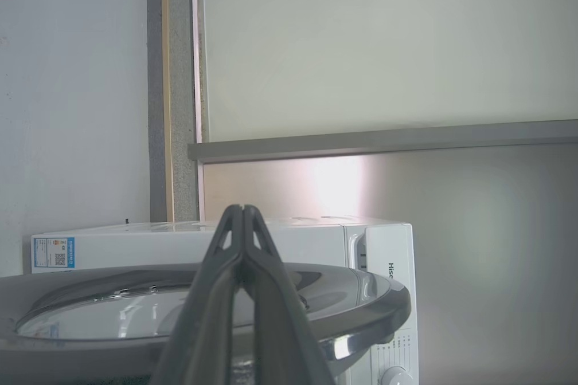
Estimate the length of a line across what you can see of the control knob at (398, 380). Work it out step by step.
True span ≈ 5.7 cm
Edges: (379, 380), (413, 380)
Span in pixels = 413 − 379 = 34 px
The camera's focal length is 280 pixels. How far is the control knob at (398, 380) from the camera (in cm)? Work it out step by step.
Depth = focal length × true span / span in pixels = 280 × 5.7 / 34 = 46.9 cm
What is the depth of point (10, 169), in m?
0.636
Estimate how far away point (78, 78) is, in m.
0.895
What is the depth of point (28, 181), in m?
0.683
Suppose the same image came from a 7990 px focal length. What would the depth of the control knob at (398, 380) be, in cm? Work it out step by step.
Depth = focal length × true span / span in pixels = 7990 × 5.7 / 34 = 1339.5 cm
